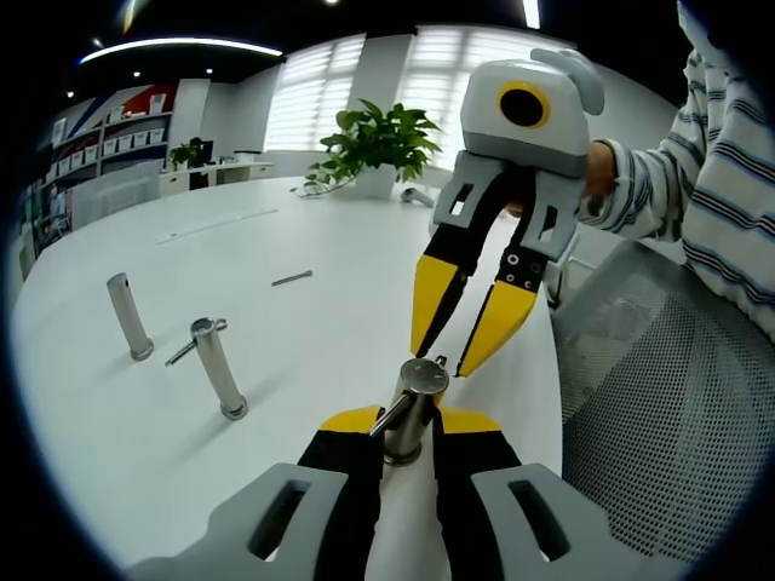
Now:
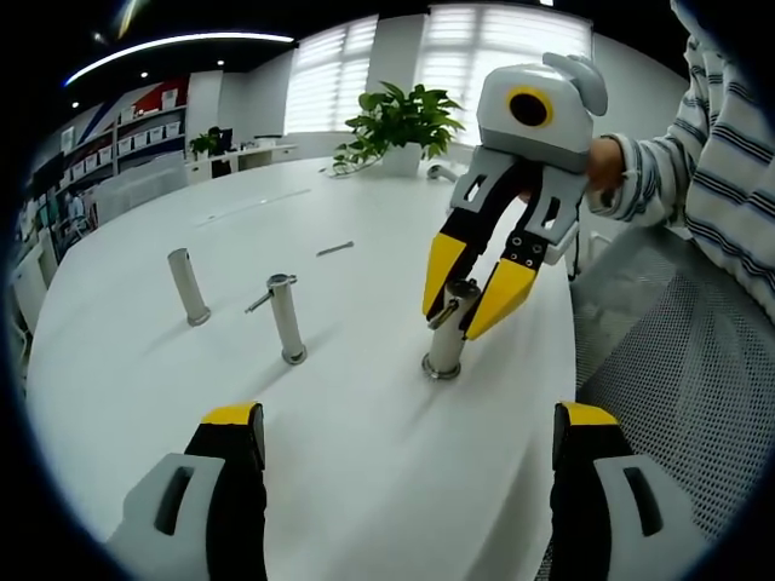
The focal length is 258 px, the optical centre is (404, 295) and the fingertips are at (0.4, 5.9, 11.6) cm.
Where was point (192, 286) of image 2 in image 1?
[132, 317]
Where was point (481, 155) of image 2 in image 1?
[466, 162]
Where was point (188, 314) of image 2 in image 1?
[130, 347]
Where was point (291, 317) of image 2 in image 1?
[223, 368]
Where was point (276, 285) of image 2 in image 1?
[200, 333]
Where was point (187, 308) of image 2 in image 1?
[128, 340]
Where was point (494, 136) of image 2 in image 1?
[482, 139]
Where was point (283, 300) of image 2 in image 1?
[212, 349]
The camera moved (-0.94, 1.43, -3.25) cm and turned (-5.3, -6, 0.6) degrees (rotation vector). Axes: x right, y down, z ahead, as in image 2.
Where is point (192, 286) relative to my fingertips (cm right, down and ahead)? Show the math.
In image 1: (132, 317)
Lens distortion: too large to triangulate
Depth ~ 15.8 cm
Right of the camera ~ -17.5 cm
Down from the camera ~ -0.7 cm
Offset = (right, down, depth) - fingertips = (-17.5, -0.7, 15.8) - (0.4, 5.9, 11.6) = (-17.9, -6.6, 4.2) cm
Between the fingers? no
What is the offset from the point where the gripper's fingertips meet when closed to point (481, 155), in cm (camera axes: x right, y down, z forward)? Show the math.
In image 1: (466, 162)
Lens distortion: too large to triangulate
Depth ~ 15.7 cm
Right of the camera ~ 5.5 cm
Down from the camera ~ -10.0 cm
Offset = (right, down, depth) - fingertips = (5.5, -10.0, 15.7) - (0.4, 5.9, 11.6) = (5.1, -15.9, 4.1) cm
Between the fingers? no
